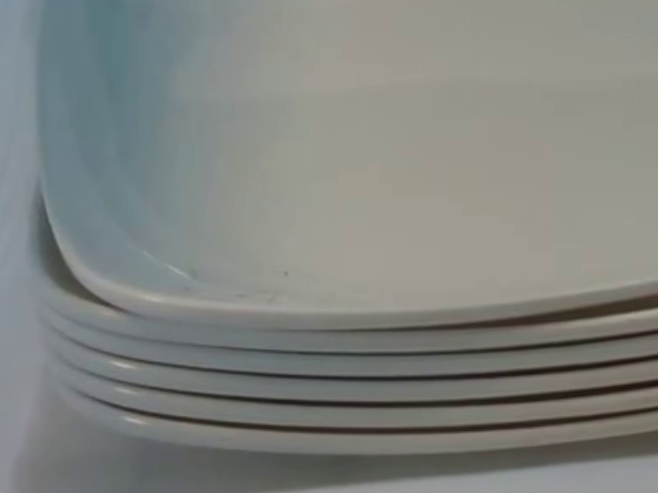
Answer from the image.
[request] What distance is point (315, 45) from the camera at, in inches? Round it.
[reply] 18
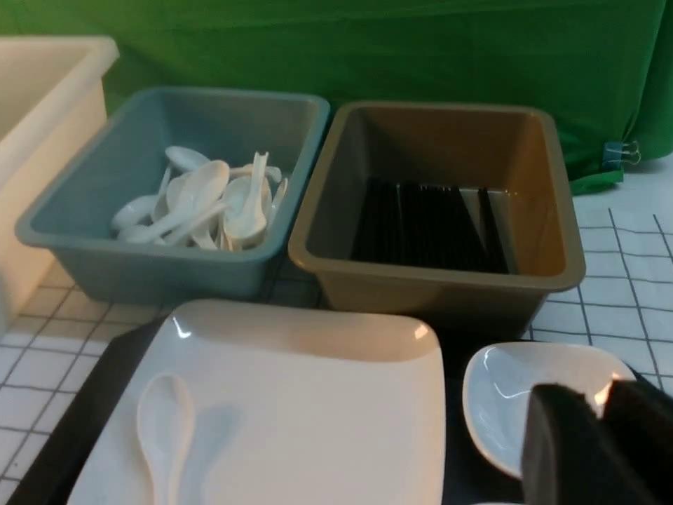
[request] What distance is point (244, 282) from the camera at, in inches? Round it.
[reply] 21
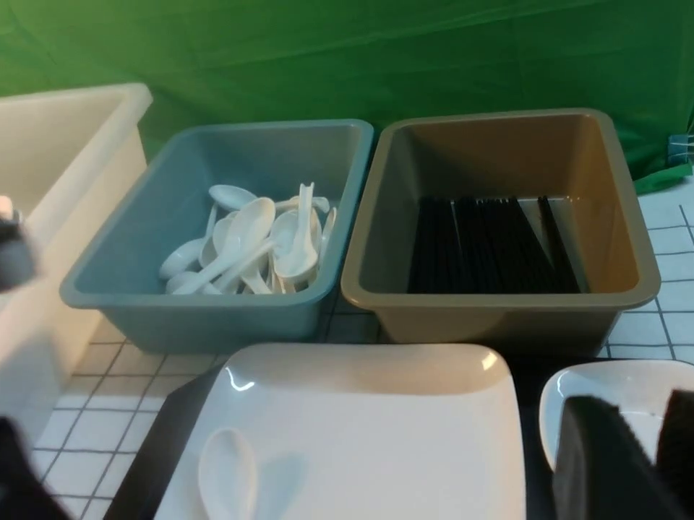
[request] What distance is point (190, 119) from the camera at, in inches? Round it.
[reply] 30
